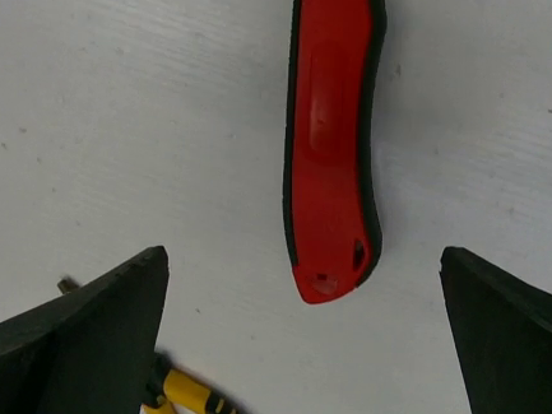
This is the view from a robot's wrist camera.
the point at (488, 308) distance from lens (m): 0.108
distance camera to the table at pixel (87, 65) (m): 0.212
the point at (474, 238) depth estimate (m): 0.211
the point at (432, 192) range from camera (m): 0.205
foreground pick, the point at (105, 73) vs the point at (87, 319): point at (87, 319)
Euclidean distance the table at pixel (87, 65) to the point at (87, 319) (m): 0.145
range to the point at (135, 223) (m): 0.249
